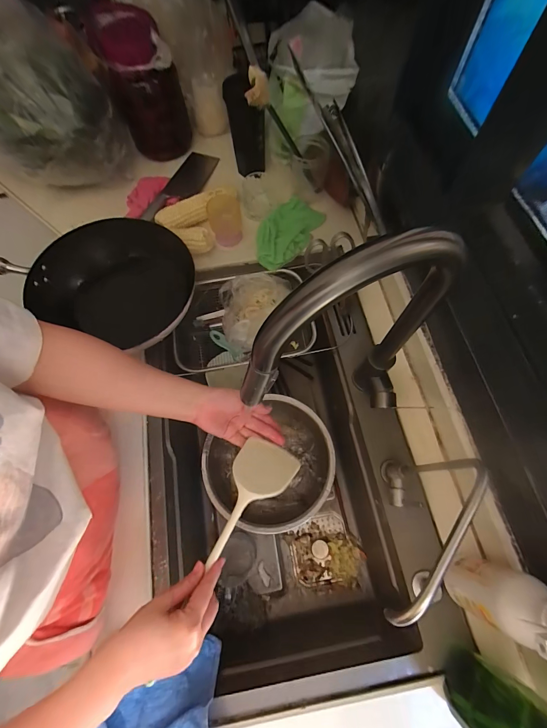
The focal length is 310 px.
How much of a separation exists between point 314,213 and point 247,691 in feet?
2.860

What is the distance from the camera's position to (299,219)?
741 millimetres

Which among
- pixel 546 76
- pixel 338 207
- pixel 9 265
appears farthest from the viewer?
pixel 338 207

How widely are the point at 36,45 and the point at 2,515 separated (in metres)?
0.850

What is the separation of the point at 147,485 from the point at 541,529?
587 mm

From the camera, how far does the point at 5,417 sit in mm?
255

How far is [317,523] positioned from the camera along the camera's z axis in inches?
27.29

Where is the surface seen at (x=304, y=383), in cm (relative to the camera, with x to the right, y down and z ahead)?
(7.9, 5.0, 80.0)

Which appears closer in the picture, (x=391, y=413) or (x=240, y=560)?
(x=391, y=413)

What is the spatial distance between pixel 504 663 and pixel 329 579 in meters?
0.312

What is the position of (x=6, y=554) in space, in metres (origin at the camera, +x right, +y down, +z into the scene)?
(-0.213, 0.153, 0.251)

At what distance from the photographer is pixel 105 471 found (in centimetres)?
41.8

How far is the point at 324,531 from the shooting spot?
26.95 inches

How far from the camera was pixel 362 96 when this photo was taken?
0.633m

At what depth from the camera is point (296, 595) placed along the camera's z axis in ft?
2.082

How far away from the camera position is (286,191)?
725 mm

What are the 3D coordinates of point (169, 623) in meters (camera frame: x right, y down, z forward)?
(-0.113, 0.282, 0.341)

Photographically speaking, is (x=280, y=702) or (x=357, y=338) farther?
(x=357, y=338)

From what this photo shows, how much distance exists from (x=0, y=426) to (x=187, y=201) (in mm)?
605

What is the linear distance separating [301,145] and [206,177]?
10.90 inches

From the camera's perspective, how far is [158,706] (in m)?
0.398

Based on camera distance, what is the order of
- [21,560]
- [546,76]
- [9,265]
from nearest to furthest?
[21,560] < [546,76] < [9,265]

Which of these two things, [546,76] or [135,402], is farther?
[135,402]
